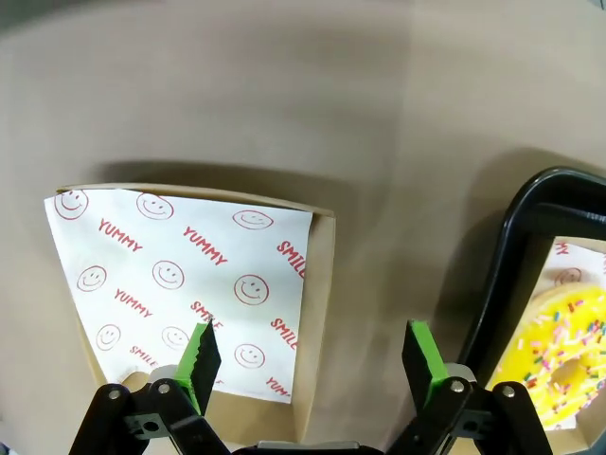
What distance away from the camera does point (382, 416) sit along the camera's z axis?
0.198m

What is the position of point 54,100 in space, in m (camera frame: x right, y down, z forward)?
(-0.144, -0.078, 0.150)

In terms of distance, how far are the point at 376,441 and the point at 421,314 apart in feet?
0.358

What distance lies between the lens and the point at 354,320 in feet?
0.575

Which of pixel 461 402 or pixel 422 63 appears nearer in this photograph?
pixel 461 402

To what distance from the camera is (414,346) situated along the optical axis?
0.386ft

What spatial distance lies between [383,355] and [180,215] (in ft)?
0.429

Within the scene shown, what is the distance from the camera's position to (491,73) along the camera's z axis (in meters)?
0.129

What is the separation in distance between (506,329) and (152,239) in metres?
0.171

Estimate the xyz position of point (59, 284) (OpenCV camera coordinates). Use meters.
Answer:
(-0.166, 0.034, 0.190)

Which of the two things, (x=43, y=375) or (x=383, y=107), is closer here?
(x=383, y=107)

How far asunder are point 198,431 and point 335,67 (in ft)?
0.469

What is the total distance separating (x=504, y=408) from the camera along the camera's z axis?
0.248 feet

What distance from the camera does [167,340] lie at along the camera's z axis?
0.188 meters

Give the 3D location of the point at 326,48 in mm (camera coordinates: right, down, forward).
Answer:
(10, -81, 134)

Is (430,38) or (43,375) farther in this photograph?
(43,375)

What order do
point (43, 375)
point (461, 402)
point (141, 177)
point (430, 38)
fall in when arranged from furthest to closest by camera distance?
point (43, 375) > point (141, 177) > point (430, 38) > point (461, 402)

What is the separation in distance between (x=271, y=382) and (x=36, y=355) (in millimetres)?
216

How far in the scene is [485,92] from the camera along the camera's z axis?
0.133 m

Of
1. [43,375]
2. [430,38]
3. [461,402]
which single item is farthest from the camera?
[43,375]

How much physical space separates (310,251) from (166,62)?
0.116 meters

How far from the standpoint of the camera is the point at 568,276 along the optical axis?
0.142 metres

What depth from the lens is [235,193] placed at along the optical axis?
139 mm
